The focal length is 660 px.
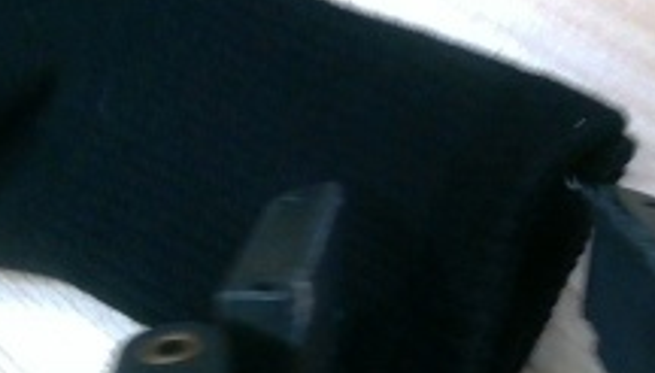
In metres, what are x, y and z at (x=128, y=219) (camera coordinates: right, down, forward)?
(-0.033, 0.006, 0.114)

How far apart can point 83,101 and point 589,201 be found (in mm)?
96

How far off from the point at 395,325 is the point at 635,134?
67mm

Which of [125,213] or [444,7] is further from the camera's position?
[444,7]

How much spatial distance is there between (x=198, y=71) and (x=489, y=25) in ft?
0.202

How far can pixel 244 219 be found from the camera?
107 millimetres

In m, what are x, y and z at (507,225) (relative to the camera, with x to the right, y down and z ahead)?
(0.025, 0.005, 0.089)

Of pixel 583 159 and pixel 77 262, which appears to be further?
pixel 77 262

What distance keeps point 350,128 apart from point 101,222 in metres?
0.045

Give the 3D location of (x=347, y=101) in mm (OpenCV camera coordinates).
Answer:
(4, -14, 114)

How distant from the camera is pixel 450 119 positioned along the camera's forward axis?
0.337 ft

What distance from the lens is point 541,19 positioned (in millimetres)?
138

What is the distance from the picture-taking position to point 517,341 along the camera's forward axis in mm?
103

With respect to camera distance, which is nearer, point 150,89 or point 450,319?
point 450,319

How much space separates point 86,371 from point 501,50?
10.6 cm

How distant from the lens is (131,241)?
0.368 feet

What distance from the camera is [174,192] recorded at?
0.374 ft

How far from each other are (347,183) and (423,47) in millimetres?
29

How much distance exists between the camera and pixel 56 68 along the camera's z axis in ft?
0.462

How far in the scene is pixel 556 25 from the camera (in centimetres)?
13.7

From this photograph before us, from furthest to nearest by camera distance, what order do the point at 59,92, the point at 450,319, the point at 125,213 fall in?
the point at 59,92 → the point at 125,213 → the point at 450,319

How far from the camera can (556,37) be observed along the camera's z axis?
136 millimetres

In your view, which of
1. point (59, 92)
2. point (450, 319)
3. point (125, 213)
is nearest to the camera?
point (450, 319)
